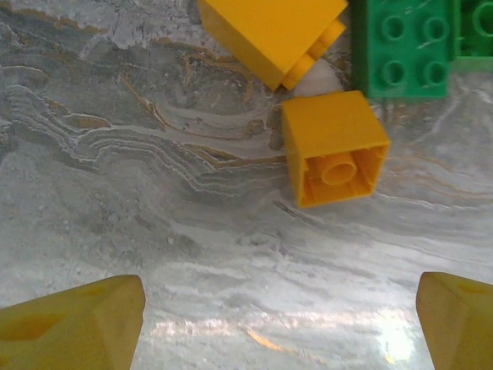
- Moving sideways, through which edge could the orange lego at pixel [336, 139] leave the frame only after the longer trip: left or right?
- left
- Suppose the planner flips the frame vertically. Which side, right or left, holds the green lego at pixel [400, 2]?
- right
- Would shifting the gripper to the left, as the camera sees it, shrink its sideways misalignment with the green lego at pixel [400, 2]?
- no
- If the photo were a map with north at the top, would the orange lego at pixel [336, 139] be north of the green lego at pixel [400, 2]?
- no
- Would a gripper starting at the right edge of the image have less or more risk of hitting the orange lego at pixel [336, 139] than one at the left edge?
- more
